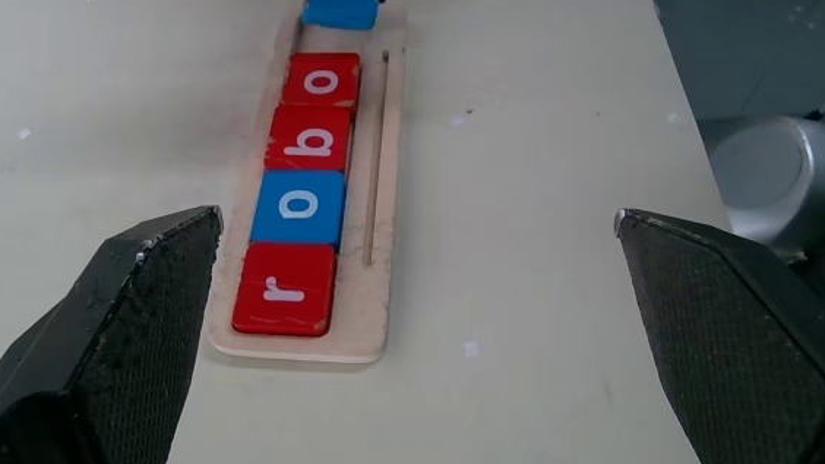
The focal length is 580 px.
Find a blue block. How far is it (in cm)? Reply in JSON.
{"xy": [300, 204], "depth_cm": 20.7}
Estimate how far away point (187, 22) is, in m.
0.273
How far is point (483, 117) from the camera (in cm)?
23.5
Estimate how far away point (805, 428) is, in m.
0.059
